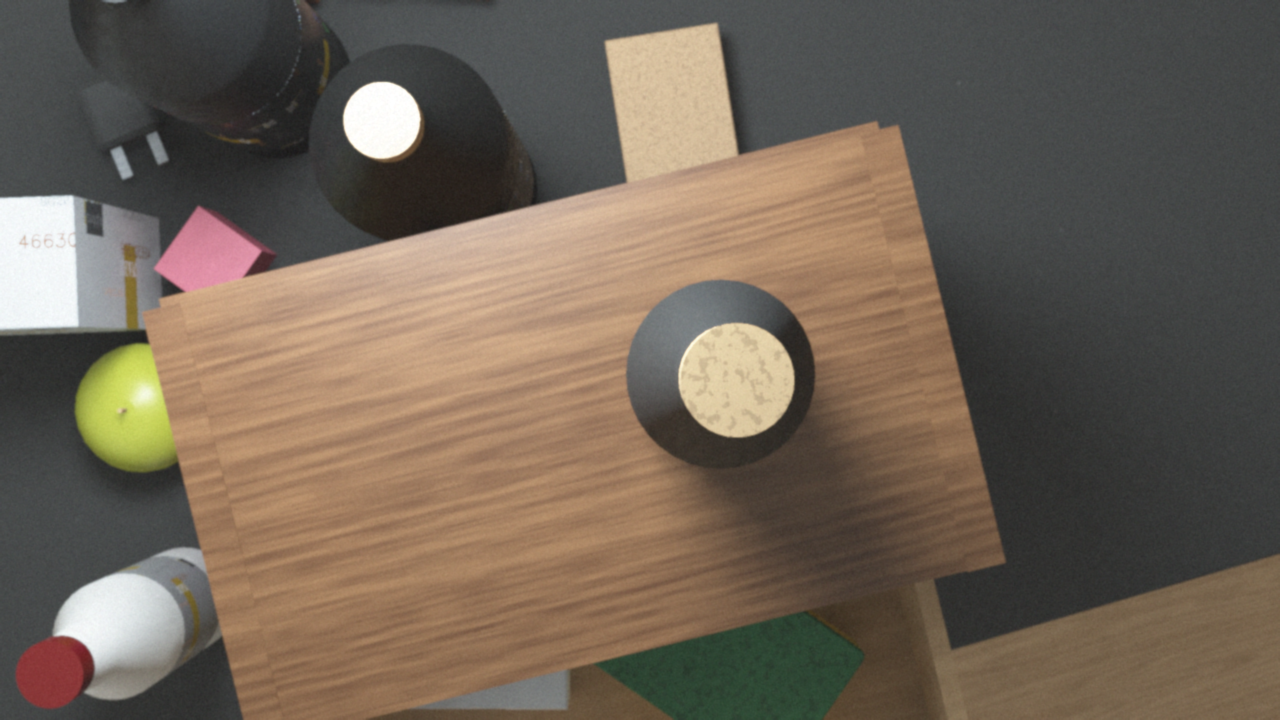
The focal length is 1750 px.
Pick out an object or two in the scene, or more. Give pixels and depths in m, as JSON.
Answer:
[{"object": "box", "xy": [671, 100], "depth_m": 0.976}, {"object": "block", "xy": [212, 253], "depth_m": 0.965}]

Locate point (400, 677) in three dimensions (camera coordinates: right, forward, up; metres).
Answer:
(-0.095, 0.691, -0.126)

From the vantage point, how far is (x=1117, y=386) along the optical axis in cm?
100.9

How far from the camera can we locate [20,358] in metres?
1.008

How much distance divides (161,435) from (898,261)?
17.82 inches

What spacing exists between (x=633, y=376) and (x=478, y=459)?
0.161m

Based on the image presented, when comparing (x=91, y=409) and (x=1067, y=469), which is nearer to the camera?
(x=91, y=409)

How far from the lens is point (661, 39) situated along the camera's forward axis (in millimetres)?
976

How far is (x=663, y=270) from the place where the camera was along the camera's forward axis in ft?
2.264

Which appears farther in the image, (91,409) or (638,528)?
(91,409)

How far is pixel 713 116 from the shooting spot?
97.6 centimetres

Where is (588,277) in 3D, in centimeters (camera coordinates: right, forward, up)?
(-2.0, 69.0, 3.3)

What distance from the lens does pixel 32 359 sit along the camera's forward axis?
3.308 ft

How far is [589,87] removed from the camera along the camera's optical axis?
100.7cm

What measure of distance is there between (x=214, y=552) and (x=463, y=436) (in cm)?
10.9

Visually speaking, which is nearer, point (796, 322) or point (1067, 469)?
point (796, 322)

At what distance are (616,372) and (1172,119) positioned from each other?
0.470 m

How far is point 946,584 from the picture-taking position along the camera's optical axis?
1010 mm
